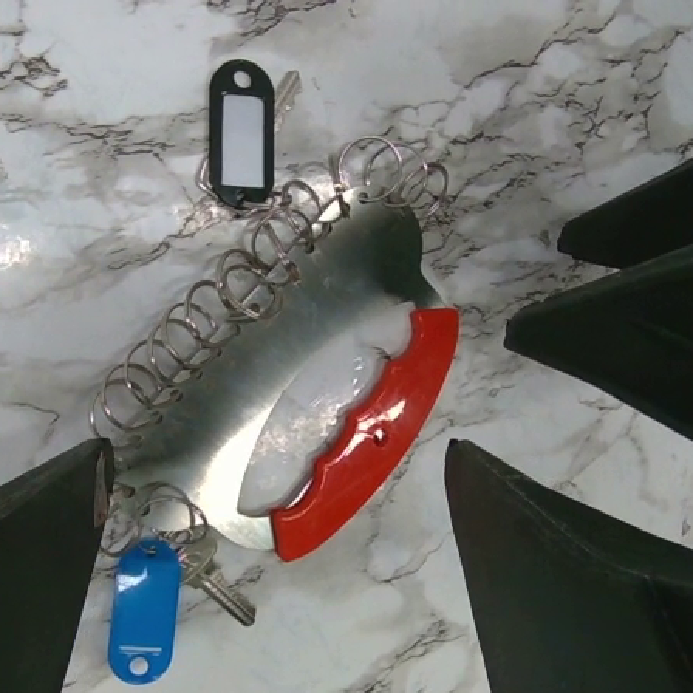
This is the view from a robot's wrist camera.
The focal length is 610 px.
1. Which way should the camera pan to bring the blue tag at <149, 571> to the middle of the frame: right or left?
Left
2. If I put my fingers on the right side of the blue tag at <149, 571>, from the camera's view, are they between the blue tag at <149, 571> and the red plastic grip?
Yes
